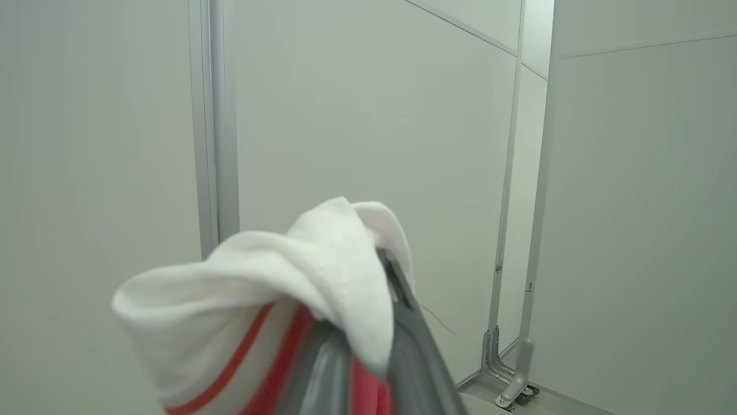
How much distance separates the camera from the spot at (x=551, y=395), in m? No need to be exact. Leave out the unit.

1.18

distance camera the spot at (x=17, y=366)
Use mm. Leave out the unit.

412

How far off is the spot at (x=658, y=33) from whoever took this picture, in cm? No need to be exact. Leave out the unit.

90

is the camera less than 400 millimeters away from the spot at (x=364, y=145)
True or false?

false

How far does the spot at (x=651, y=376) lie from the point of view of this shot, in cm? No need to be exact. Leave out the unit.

93

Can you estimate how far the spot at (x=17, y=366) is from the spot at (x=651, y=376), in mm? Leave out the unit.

1468

